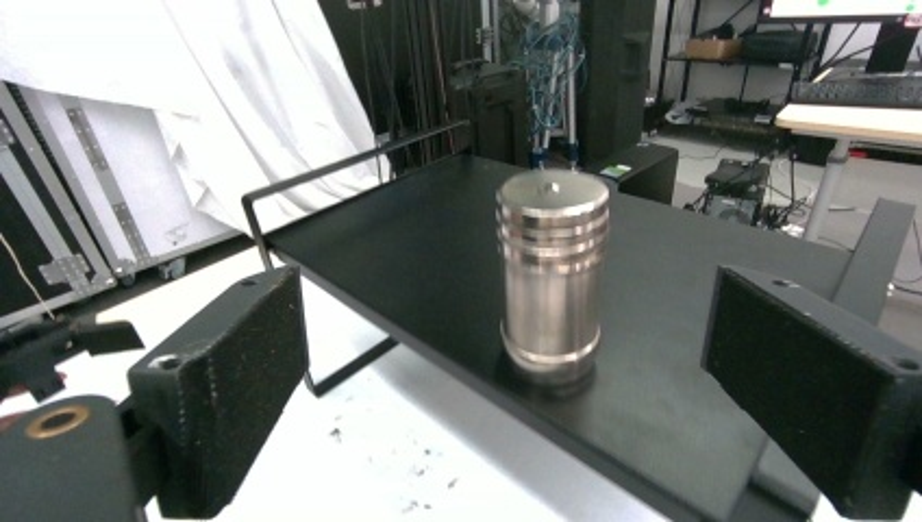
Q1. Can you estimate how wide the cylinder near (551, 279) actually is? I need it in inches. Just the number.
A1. 1.4

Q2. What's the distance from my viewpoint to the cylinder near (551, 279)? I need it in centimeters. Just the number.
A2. 16.7

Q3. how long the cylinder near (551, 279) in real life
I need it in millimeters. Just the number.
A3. 89

